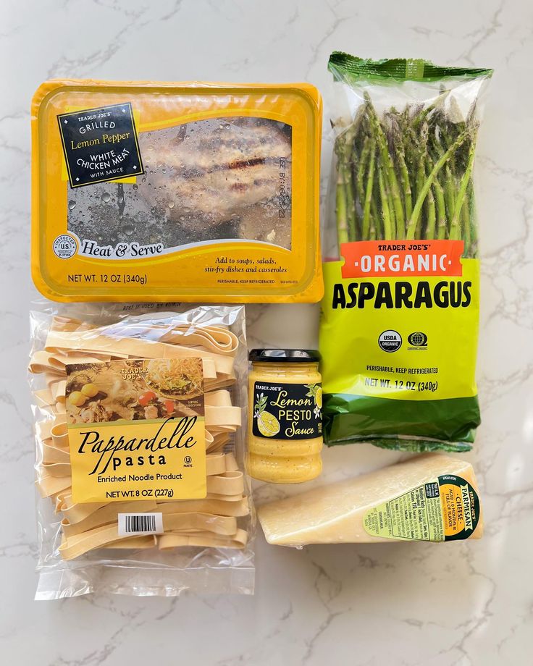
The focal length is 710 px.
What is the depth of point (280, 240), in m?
0.556
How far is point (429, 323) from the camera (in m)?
0.558
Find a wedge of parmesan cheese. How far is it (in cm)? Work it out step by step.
Pixel: (382, 507)
Endpoints: (262, 525), (477, 492)
Size in the image = sqrt((477 - 262)^2 + (525 - 492)^2) = 218 px
Physical size: about 16.4 cm
Distance from the camera = focal length * physical size / size in the image = 710 * 16.4 / 218 = 53.4 cm
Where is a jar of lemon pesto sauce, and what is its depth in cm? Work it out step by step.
Pixel: (285, 415)
Endpoints: (285, 349), (285, 482)
Size in the image = 482 - 349 = 133 px
Physical size: about 10.0 cm
Distance from the camera = focal length * physical size / size in the image = 710 * 10.0 / 133 = 53.4 cm
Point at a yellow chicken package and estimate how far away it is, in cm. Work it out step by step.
Pixel: (175, 191)
Endpoints: (32, 189), (316, 195)
Size in the image = sqrt((316 - 32)^2 + (195 - 189)^2) = 284 px
Physical size: about 22.3 cm
Distance from the camera = focal length * physical size / size in the image = 710 * 22.3 / 284 = 55.8 cm
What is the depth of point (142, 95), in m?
0.555
